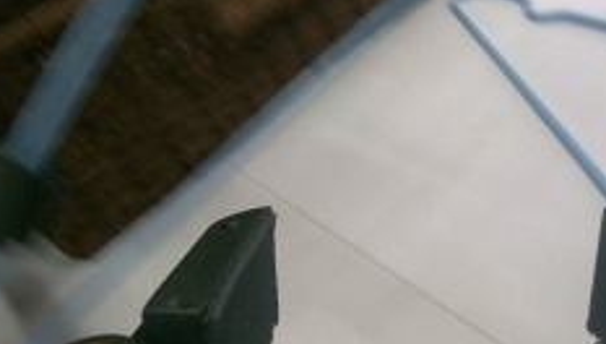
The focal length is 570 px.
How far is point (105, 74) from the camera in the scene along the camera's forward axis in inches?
12.04

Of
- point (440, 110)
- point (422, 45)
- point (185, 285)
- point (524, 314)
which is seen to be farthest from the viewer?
point (422, 45)

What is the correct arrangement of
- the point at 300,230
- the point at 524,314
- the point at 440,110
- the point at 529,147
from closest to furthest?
the point at 524,314 < the point at 529,147 < the point at 300,230 < the point at 440,110

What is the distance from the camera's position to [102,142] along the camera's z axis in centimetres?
31.8

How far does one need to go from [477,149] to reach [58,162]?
0.696 feet

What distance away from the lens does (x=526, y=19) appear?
1.115ft

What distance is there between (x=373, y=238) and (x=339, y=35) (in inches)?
6.74

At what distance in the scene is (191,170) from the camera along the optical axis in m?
0.350

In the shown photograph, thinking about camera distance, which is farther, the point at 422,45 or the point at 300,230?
the point at 422,45

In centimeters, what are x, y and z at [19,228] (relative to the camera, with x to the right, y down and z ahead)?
(-7.3, 1.5, 15.8)

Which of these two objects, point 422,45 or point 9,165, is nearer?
point 9,165

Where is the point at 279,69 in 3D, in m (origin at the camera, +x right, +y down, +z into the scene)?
(-0.013, -0.063, 0.365)

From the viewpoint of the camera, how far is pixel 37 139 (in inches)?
11.79

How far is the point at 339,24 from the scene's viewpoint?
378 mm

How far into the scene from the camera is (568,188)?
234 millimetres

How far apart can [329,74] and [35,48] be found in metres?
0.171

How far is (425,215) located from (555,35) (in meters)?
0.147

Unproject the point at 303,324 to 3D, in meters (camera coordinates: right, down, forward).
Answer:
(0.001, 0.065, 0.240)

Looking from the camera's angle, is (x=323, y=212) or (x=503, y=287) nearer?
(x=503, y=287)

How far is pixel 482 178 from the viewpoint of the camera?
0.260m

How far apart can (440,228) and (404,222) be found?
1.8cm

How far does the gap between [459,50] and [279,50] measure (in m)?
0.110

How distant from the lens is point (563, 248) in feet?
0.700
